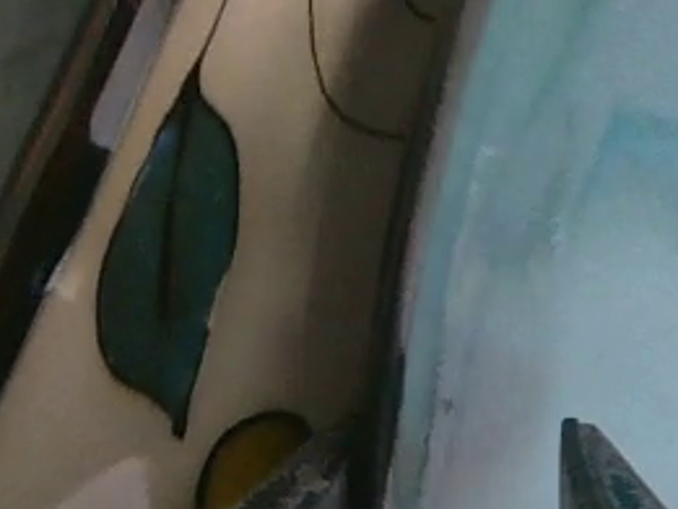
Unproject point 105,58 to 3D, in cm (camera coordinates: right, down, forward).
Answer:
(-2.1, -1.8, 10.8)

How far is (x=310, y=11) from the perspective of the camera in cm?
11.9

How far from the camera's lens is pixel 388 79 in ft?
0.429

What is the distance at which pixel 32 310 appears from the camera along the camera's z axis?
0.110 m

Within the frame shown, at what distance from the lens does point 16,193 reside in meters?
0.110

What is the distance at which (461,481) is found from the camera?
0.507 ft

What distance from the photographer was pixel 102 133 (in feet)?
0.357

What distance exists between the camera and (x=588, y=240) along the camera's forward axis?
0.512ft

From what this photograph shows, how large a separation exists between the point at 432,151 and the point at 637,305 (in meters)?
0.058

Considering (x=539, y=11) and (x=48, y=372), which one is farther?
(x=539, y=11)

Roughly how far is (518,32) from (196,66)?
41 mm

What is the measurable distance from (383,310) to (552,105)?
0.034m

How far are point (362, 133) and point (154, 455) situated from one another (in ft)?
0.142

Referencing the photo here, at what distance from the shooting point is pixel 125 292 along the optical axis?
116 millimetres

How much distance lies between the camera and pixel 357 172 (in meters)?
0.133

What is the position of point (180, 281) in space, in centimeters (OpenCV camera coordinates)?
(-1.6, 0.3, 12.1)

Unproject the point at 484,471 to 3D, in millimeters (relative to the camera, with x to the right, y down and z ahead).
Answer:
(21, 31, 158)

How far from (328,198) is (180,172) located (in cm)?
2.2

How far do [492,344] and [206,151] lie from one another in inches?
2.04
